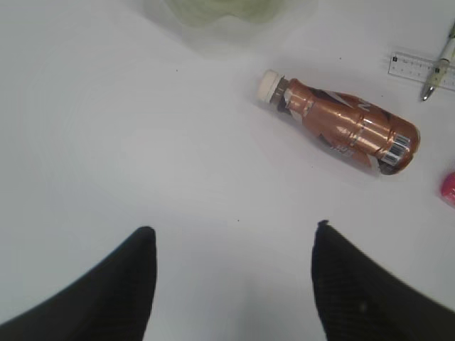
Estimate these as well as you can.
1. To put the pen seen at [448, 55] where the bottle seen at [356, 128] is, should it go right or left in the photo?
Left
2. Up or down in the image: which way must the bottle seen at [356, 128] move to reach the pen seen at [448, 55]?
Up
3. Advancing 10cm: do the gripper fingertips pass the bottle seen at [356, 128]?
Nope
